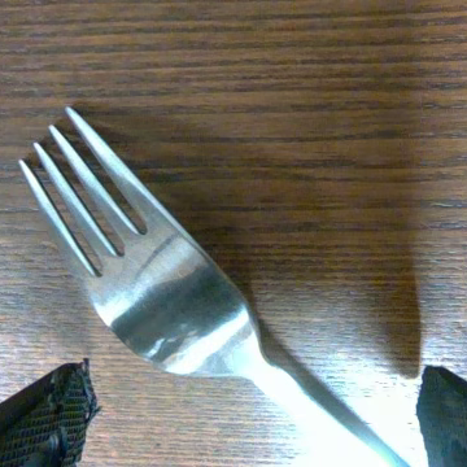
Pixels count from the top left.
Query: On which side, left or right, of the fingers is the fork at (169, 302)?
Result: left
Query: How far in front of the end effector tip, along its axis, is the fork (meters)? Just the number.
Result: 0.010
